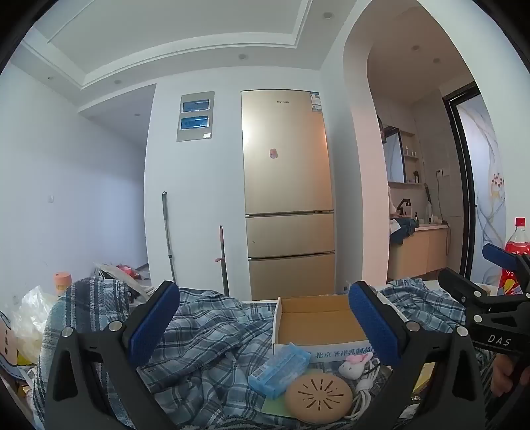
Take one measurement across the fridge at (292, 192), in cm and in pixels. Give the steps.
Real size ≈ 51.6 cm
Opposite edges: (244, 195), (331, 191)
Apparent size = √((331 − 244)² + (195 − 191)²) = 87 px
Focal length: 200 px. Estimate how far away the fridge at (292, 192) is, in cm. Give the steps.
Depth = focal length × real size / apparent size = 200 × 51.6 / 87 = 118.6 cm
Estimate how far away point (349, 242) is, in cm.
149.1
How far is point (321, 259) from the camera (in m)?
1.180
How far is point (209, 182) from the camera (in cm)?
163.2
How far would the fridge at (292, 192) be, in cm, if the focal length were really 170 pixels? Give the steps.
Depth = focal length × real size / apparent size = 170 × 51.6 / 87 = 100.8 cm
